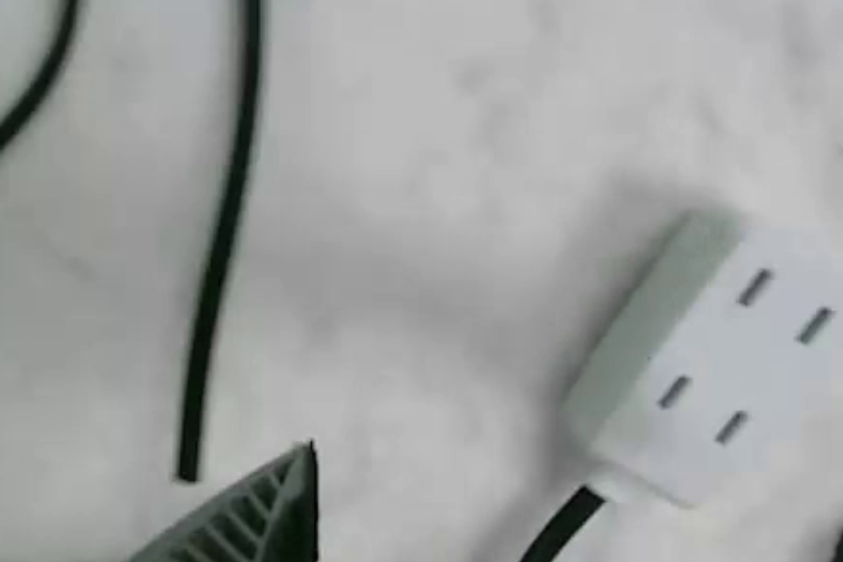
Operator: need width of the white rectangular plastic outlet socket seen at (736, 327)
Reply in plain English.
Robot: Around 1.4 inches across.
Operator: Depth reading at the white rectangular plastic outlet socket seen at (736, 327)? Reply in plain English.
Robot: It's roughly 5.7 inches from the lens.
